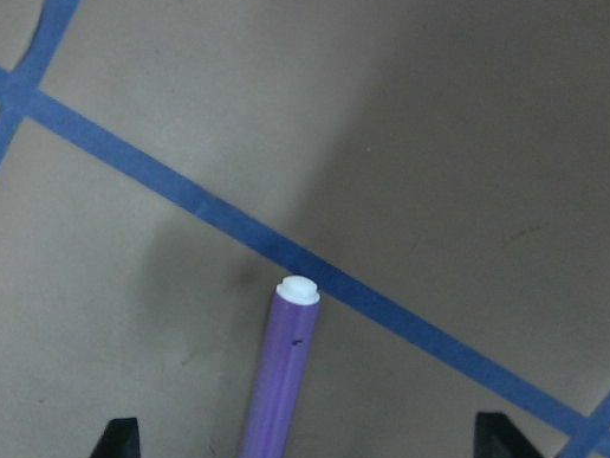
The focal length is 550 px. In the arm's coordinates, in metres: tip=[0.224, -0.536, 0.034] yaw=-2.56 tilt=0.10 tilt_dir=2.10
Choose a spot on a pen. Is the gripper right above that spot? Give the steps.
Pen: at (276, 405)
Going straight down, the gripper lands at: (297, 376)
Gap right in the picture ≈ -0.008 m
Gap up in the picture ≈ -0.013 m
Picture right, in the arm's axes = (cos(yaw), sin(yaw)) = (cos(-2.56), sin(-2.56)) = (-0.836, -0.549)
Picture up, in the arm's axes = (-sin(yaw), cos(yaw)) = (0.549, -0.836)
Move = gap right × picture right + gap up × picture up = -0.008 × (-0.836, -0.549) + (-0.013) × (0.549, -0.836) = (0.000, 0.015) m
New position = tip + move = (0.224, -0.536) + (0.000, 0.015) = (0.224, -0.521) m
Length of the move = √(0.000² + 0.015²) = 0.015 m
Lined up (within 0.02 m)? 0.015 < 0.02, so yes
